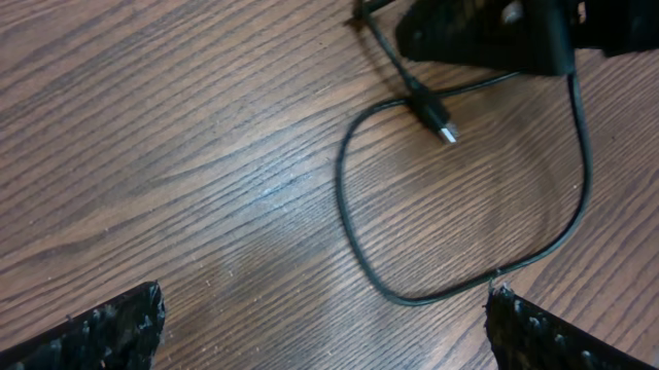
Let me know whether pixel (61, 195) is farther from the camera than 10 cm. (Y/N)
Answer: Y.
Distance of pixel (385, 291) from the lens, in centimetres? Digits only.
Answer: 19.5
how far away is pixel (100, 83) from the camera in this shot
In centimetres, please. Digits only.
Answer: 19.2
